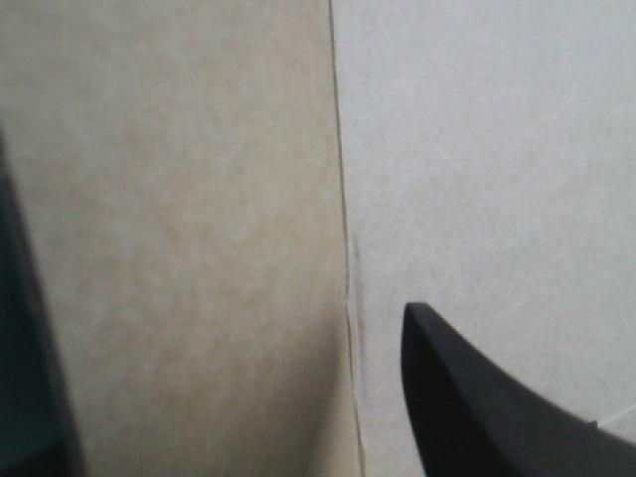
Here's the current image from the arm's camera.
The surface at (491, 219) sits 16.7 centimetres from the camera.
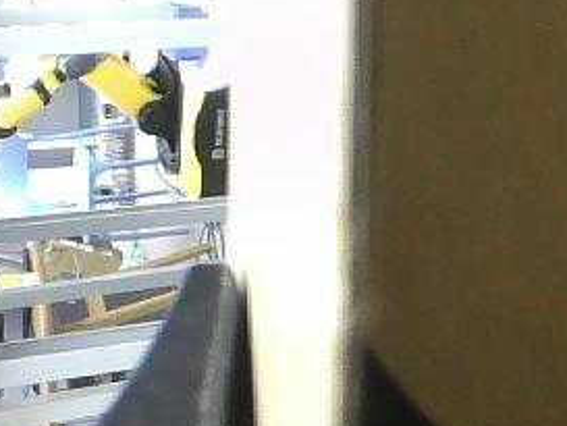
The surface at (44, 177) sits 424.3 centimetres from the camera.
